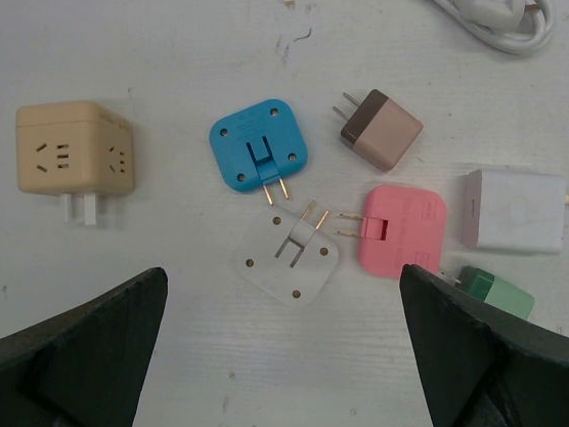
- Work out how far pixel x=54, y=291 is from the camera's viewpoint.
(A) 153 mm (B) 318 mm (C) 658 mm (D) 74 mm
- B
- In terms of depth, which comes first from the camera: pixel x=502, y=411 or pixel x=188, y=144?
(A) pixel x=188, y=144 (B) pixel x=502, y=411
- B
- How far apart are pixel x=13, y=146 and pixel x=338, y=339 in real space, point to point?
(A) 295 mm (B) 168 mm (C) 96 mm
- A
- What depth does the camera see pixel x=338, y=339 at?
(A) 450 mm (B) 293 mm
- B
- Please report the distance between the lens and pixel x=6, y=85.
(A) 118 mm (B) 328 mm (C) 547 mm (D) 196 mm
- B
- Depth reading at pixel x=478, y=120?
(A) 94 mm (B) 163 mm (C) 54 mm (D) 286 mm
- D
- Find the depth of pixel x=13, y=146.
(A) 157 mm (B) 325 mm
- B
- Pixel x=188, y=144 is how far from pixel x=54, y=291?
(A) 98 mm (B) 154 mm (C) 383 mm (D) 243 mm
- B
